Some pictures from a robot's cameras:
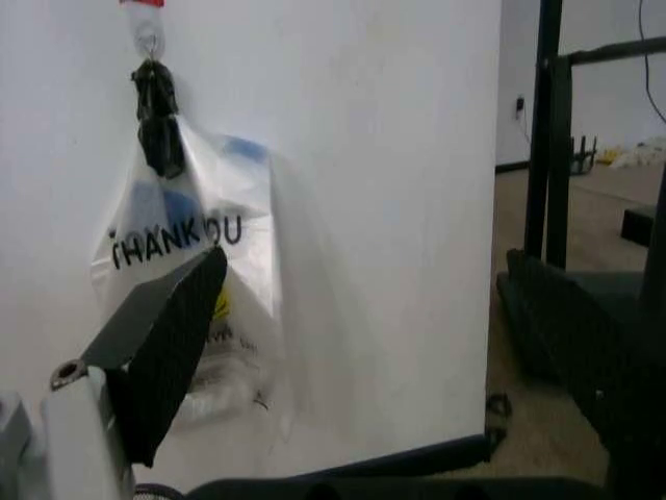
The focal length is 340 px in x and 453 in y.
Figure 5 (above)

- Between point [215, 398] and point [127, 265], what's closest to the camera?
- Point [127, 265]
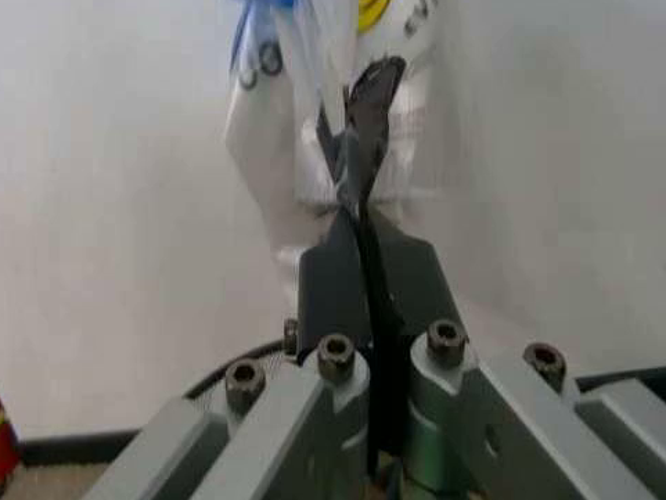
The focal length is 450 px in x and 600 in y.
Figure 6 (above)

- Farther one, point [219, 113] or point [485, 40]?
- Point [219, 113]
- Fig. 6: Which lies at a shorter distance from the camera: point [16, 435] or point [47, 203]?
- Point [47, 203]
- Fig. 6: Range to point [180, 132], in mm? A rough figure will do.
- 586 mm
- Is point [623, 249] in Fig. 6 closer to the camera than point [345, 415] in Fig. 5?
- Yes
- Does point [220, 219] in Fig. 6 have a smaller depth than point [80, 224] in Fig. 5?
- No
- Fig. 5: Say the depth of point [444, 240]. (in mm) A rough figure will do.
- 571 mm
